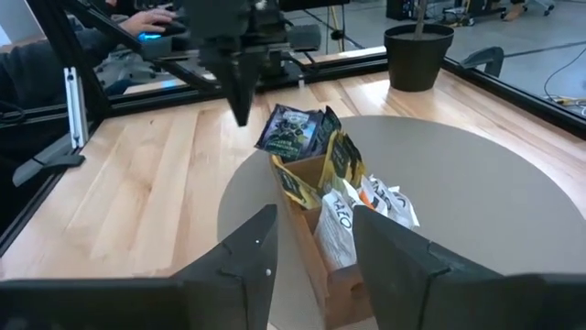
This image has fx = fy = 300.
Operator: In image terms, which way, right or left, should the gripper shift to go from the dark sachet at pixel (289, 132) over to the potted plant?
Robot: Right
Operator: A rangefinder aimed at the potted plant accidentally measured the dark sachet at pixel (289, 132) instead. Is the resulting reading for the potted plant too high or too low?
Robot: Too low
Operator: With y measured upward from the image's bottom edge, which of the potted plant or the dark sachet at pixel (289, 132) comes first when sorting by y ascending?
Robot: The dark sachet
Operator: Once the image is turned upside down by a half-turn rotation, is the potted plant on the left or right of the dark sachet at pixel (289, 132)?
Robot: Left
Operator: If the dark sachet at pixel (289, 132) and the potted plant were towed in a line straight toward the camera, would the potted plant be in front?
Robot: No
Operator: In standard image coordinates, where y grows downward, which of the dark sachet at pixel (289, 132) or the potted plant has the smaller y value?
Robot: The potted plant
